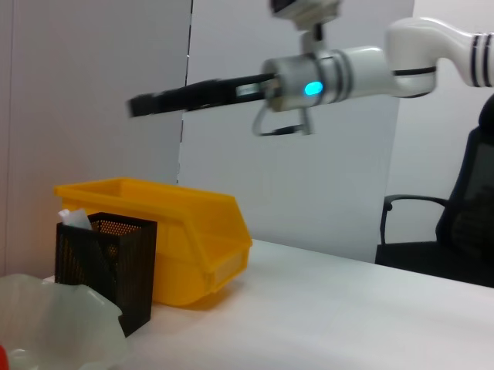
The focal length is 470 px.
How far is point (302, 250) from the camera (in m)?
0.848
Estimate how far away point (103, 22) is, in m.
0.682
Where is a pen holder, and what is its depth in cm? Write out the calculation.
Pixel: (109, 258)
Edge pixels: (55, 269), (153, 277)
Size in the image = √((153 - 55)² + (277 - 269)²) = 98 px
Actual size ≈ 9.6 cm
Depth = focal length · actual size / size in the image = 470 · 9.6 / 98 = 46.0 cm
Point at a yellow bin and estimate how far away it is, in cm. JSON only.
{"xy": [210, 242], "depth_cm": 64.1}
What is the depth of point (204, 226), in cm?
64.7
